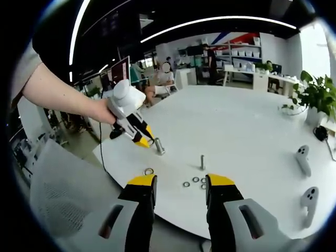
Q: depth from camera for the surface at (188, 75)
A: I'd estimate 3719 mm.
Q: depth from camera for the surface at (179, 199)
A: I'd estimate 237 mm.
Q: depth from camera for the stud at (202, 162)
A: I'd estimate 288 mm.
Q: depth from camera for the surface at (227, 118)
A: I'd estimate 517 mm.
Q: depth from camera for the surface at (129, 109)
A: I'd estimate 220 mm.
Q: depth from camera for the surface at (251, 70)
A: I'd estimate 2171 mm.
